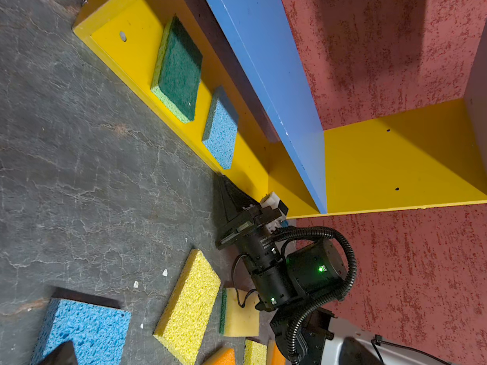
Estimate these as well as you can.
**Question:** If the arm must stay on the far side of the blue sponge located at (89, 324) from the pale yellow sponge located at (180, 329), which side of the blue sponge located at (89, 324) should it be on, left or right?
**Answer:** Left.

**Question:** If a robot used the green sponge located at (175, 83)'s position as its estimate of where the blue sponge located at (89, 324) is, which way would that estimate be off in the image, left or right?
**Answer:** Right.

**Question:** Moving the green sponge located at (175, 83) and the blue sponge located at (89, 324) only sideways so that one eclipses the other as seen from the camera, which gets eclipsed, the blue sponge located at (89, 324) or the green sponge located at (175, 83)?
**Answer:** The green sponge.

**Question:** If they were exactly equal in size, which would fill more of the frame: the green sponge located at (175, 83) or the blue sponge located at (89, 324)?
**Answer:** The blue sponge.

